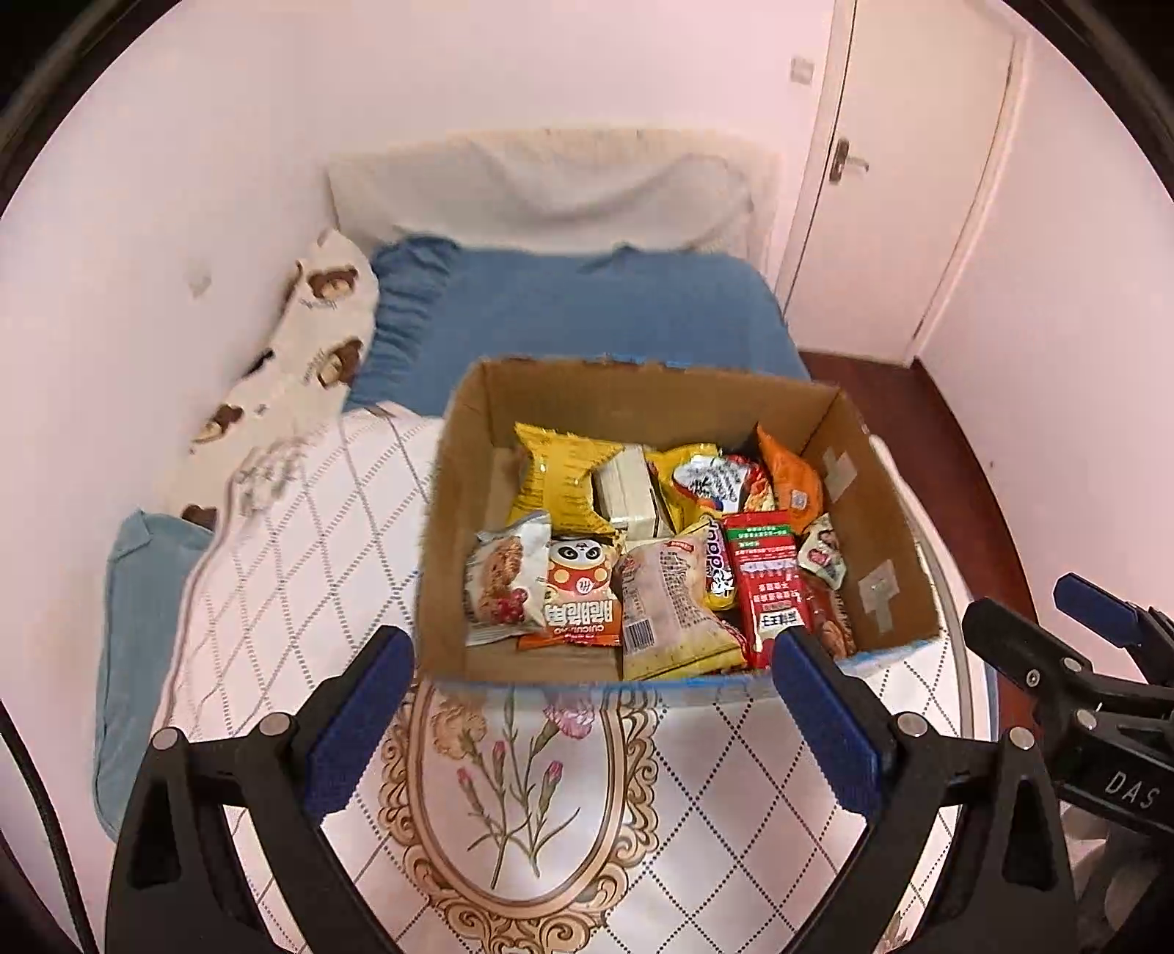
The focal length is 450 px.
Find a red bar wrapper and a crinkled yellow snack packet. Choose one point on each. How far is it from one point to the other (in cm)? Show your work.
Red bar wrapper: at (760, 541), depth: about 31.8 cm
Crinkled yellow snack packet: at (556, 485), depth: about 30.9 cm
Difference in the image plane: about 15.5 cm
Depth difference = 31.8 - 30.9 = 0.9 cm
Straight-line distance = sqrt(difference in the image plane^2 + depth difference^2) = sqrt(15.5^2 + 0.9^2) = 15.5 cm
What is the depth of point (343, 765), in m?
0.068
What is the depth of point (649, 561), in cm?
29.6
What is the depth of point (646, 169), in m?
1.102
